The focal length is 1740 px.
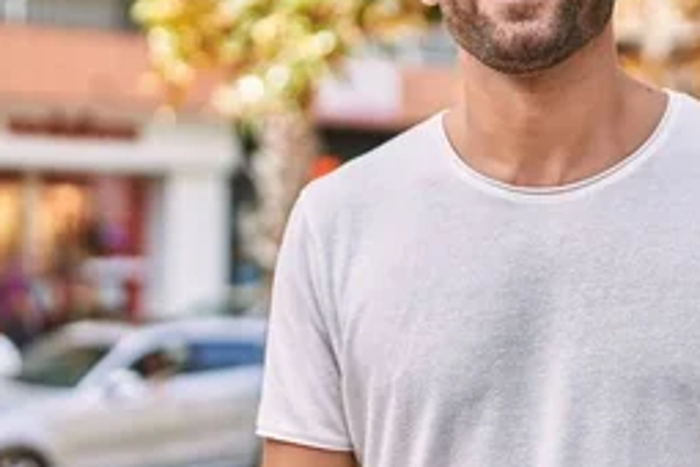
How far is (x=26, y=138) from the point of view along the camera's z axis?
78.0ft

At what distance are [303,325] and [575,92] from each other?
422 mm

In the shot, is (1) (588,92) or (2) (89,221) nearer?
(1) (588,92)

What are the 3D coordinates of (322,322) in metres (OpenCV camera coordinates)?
(-0.03, 0.10, 2.06)

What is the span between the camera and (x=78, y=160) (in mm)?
24476

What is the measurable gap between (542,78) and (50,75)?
871 inches

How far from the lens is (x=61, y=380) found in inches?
521

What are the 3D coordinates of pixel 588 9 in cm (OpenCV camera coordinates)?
(28, -26, 200)

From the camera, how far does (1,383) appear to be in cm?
1370

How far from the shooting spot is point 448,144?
209 centimetres

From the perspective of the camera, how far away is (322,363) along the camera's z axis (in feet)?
6.77

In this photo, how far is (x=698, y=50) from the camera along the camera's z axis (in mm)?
13251

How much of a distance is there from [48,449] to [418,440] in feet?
35.9

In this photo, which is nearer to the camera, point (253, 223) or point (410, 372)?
point (410, 372)

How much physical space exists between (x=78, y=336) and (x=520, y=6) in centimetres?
1256

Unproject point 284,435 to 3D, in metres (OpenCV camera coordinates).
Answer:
(-0.08, 0.24, 2.06)

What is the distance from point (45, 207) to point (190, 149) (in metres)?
2.31

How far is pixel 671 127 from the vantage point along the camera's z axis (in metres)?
2.01

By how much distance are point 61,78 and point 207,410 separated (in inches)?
447

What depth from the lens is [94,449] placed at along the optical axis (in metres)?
12.8
